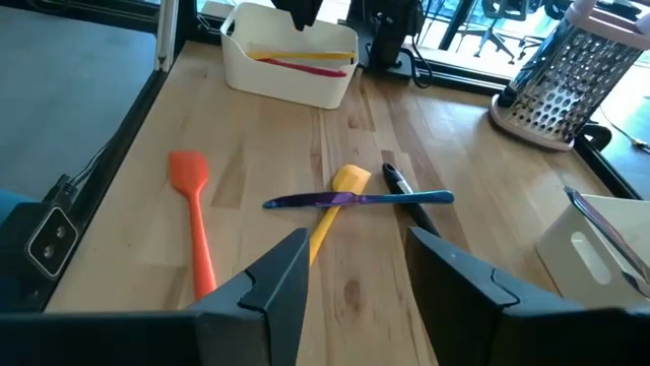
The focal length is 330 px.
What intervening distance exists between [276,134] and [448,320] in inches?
15.73

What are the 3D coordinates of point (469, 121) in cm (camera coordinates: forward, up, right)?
(59.6, 11.2, 25.3)

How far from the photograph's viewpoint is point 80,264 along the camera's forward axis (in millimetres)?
276

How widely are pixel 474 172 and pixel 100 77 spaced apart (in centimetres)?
193.0

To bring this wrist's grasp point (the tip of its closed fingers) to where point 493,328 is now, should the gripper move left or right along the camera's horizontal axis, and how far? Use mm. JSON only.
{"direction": "right", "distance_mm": 19}

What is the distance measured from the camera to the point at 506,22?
327.9 cm

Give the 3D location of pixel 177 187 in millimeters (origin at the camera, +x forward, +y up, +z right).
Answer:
(347, -5, -164)

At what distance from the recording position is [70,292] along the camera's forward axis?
0.852 ft

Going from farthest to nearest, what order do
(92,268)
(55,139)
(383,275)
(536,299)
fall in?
1. (55,139)
2. (383,275)
3. (92,268)
4. (536,299)

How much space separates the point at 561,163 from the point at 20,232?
2.351 ft

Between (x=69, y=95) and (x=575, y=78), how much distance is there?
6.424 feet

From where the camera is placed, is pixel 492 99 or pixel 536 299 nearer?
pixel 536 299

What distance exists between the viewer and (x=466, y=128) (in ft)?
1.891

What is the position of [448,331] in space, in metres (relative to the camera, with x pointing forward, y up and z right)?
(0.076, -0.035, 0.028)

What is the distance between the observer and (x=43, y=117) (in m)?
1.416

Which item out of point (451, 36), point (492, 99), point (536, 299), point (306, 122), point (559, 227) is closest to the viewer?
point (536, 299)

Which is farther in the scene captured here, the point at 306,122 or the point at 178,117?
the point at 306,122

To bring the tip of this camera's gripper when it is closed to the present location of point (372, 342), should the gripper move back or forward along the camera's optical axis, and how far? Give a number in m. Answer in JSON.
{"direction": "forward", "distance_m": 0.180}

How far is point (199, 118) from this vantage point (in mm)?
435

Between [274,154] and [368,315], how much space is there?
226mm

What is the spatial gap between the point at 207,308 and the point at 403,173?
1.379 ft

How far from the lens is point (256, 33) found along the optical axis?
53.5 centimetres

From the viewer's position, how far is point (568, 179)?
0.539m

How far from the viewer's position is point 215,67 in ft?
1.725

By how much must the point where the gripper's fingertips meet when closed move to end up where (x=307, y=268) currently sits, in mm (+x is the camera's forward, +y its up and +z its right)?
(-16, -6, -17)

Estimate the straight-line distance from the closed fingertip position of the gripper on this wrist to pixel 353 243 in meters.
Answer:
0.253
